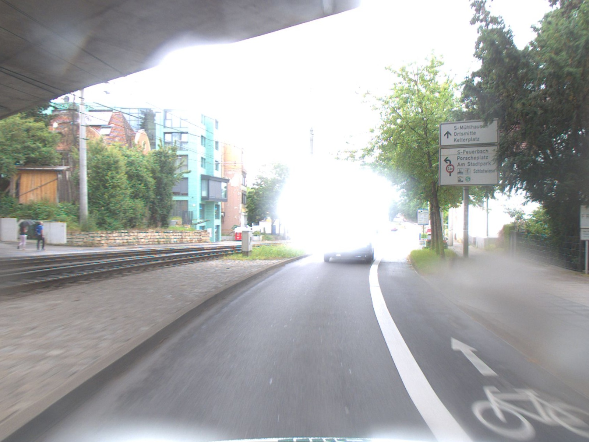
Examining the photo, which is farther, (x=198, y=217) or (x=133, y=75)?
(x=198, y=217)

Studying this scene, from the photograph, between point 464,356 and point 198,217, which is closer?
point 464,356

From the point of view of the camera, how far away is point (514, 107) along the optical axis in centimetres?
1878

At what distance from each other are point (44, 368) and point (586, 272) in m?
17.0

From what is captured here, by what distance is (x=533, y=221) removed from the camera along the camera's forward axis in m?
26.0

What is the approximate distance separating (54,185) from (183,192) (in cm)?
2998

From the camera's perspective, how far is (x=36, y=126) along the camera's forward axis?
5149cm

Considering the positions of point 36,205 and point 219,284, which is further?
point 36,205

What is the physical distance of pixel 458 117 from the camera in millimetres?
21699

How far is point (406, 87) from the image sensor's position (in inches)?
1014

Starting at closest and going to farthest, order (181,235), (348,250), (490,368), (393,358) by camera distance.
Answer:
(490,368) < (393,358) < (348,250) < (181,235)

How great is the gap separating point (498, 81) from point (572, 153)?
3159mm

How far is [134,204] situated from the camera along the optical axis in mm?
51928

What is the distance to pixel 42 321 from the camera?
26.5 feet

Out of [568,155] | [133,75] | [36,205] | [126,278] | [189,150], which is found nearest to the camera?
[126,278]

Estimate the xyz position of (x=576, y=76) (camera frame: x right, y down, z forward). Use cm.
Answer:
(798, -390, 1679)

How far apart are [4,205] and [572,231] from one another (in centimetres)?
4281

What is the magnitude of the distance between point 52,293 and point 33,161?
43.7 meters

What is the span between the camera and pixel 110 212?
48629mm

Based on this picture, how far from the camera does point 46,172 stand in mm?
49600

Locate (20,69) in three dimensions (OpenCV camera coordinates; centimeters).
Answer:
(-926, -489, 2007)

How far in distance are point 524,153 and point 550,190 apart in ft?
4.57

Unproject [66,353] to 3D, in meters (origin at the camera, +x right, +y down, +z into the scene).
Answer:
(-2.34, 1.29, 6.10)
